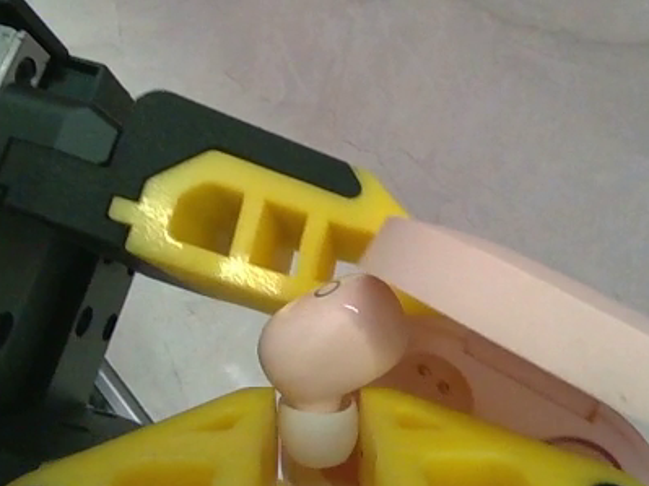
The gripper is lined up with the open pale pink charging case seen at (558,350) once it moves 23 mm to the right and 30 mm up.
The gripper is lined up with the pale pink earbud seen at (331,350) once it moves 2 mm to the right and 16 mm up.
